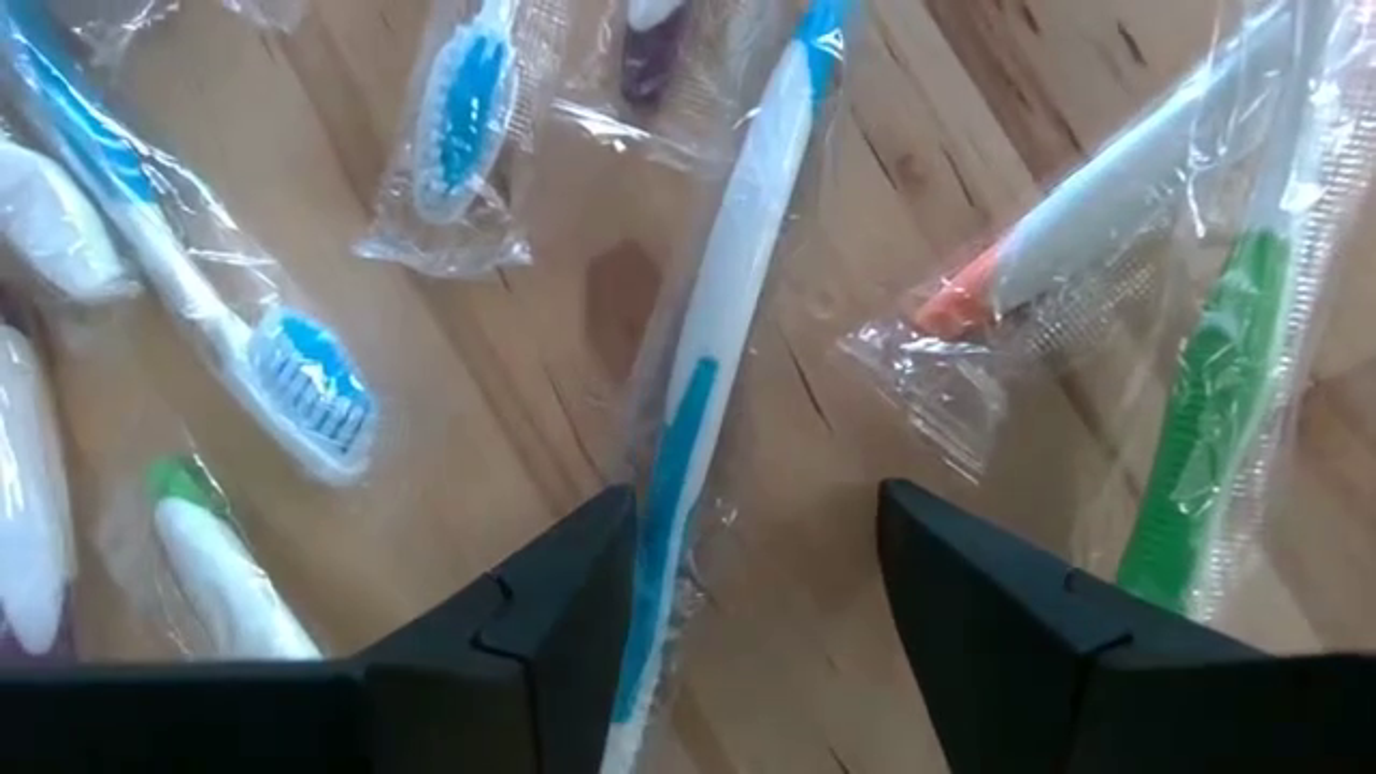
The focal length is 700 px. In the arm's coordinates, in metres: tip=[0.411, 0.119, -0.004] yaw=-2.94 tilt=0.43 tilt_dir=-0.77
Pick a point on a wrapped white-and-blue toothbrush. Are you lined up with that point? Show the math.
Wrapped white-and-blue toothbrush: at (721, 323)
Going straight down, the gripper lands at: (772, 500)
Error right in the picture ≈ -0.007 m
Error up in the picture ≈ 0.028 m
Picture right, in the arm's axes = (cos(yaw), sin(yaw)) = (cos(-2.94), sin(-2.94)) = (-0.980, -0.200)
Picture up, in the arm's axes = (-sin(yaw), cos(yaw)) = (0.200, -0.980)
Move = error right · picture right + error up · picture up = -0.007 · (-0.980, -0.200) + 0.028 · (0.200, -0.980) = (0.012, -0.026) m
New position = tip + move = (0.411, 0.119) + (0.012, -0.026) = (0.423, 0.093) m
Distance to move = √(0.012² + (-0.026)²) = 0.029 m
Lined up (within 0.02 m)? 0.029 ≥ 0.02, so no
